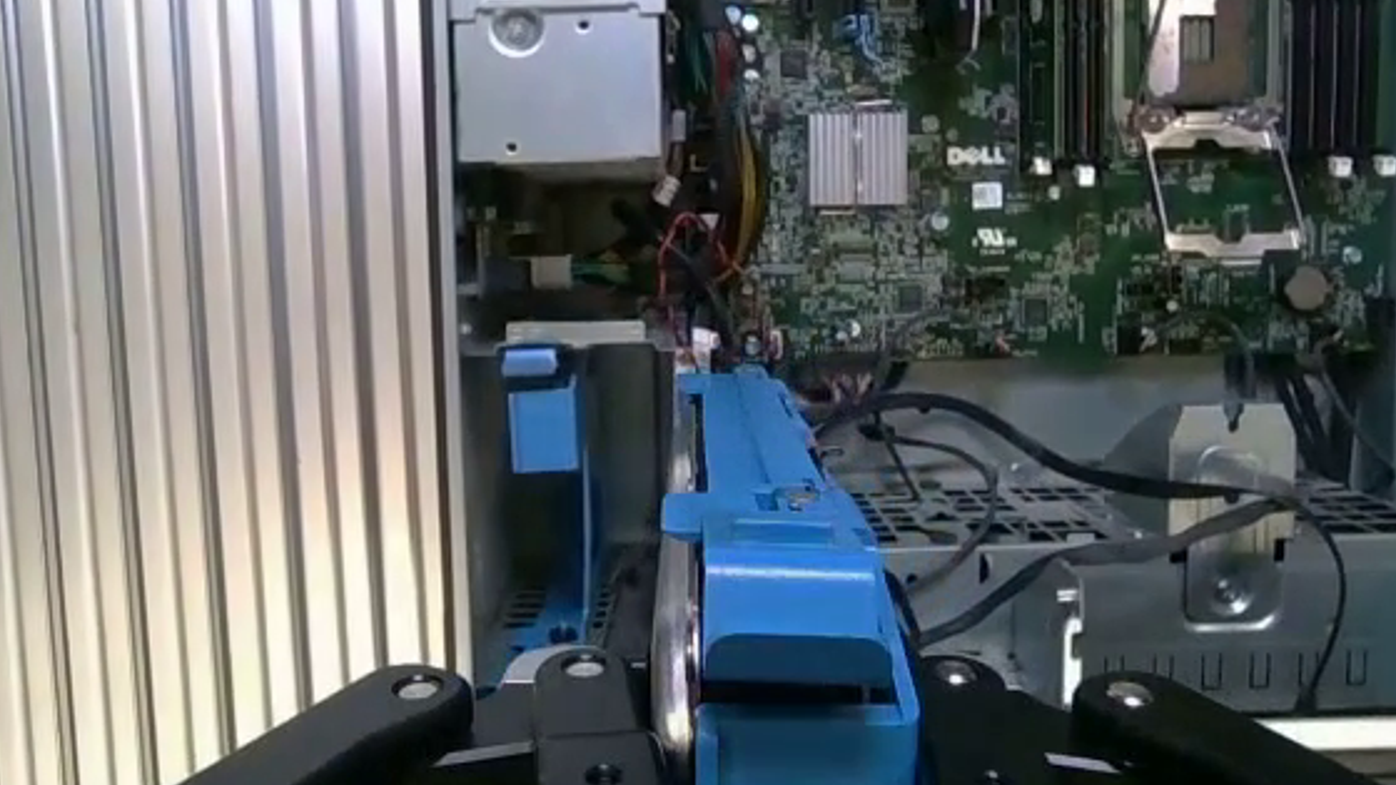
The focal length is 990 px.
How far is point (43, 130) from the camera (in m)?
0.484
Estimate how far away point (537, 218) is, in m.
0.377
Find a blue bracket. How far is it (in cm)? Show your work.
Location: (801, 778)
Edges: (701, 627), (890, 608)
Apparent size = √((890 − 701)² + (627 − 608)²) = 190 px
Physical size ≈ 2.0 cm
Distance from the camera = focal length × physical size / apparent size = 990 × 2.0 / 190 = 10.4 cm
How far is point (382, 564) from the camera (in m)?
0.496
